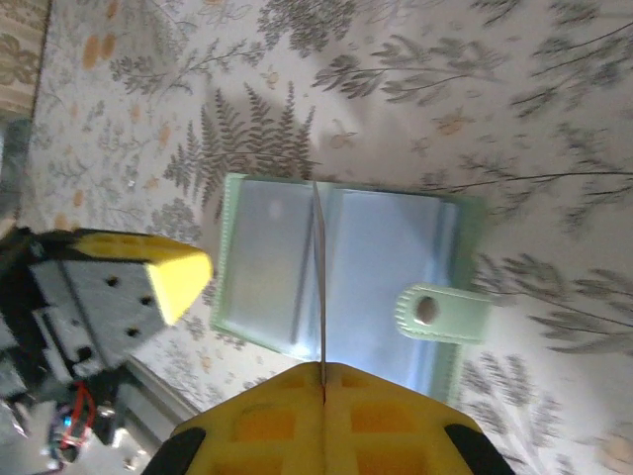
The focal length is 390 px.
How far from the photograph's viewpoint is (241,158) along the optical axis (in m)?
0.27

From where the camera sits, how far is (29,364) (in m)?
0.16

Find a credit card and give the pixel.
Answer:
(317,278)

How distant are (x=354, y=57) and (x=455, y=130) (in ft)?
0.25

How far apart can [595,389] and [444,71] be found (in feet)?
0.50

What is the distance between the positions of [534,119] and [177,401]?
299 mm

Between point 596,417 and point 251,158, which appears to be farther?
point 251,158

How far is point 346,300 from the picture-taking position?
201 millimetres

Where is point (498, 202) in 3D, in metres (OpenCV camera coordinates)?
(0.079, -0.015, 0.170)

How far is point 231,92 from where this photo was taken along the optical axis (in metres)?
0.28

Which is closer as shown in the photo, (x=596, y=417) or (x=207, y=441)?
(x=207, y=441)

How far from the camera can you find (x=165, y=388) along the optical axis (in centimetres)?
30.6

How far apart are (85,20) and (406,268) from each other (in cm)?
48.0

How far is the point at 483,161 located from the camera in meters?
0.17

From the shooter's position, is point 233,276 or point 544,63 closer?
point 544,63

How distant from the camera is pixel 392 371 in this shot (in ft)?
0.60

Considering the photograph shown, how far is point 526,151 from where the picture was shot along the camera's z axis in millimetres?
164

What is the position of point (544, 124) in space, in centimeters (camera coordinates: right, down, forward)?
(9.5, -4.7, 16.1)
